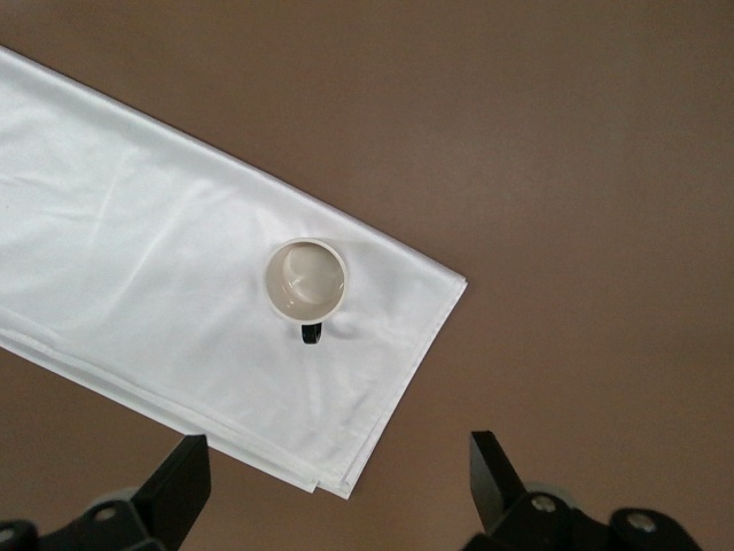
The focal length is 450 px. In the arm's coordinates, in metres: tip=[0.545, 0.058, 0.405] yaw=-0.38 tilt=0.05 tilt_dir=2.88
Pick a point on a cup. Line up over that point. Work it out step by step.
Cup: pixel (304, 272)
Where the gripper would land: (375, 285)
Error right in the image ≈ -0.091 m
Error up in the image ≈ 0.017 m
Image right, in the arm's axes = (cos(yaw), sin(yaw)) = (cos(-0.38), sin(-0.38)) = (0.929, -0.371)
Image up, in the arm's axes = (-sin(yaw), cos(yaw)) = (0.371, 0.929)
Move = error right · image right + error up · image up = -0.091 · (0.929, -0.371) + 0.017 · (0.371, 0.929) = (-0.078, 0.050) m
New position = tip + move = (0.545, 0.058) + (-0.078, 0.050) = (0.467, 0.108) m
Length of the move = √((-0.078)² + 0.050²) = 0.093 m
Lined up already (within 0.02 m)? 0.093 ≥ 0.02, so no
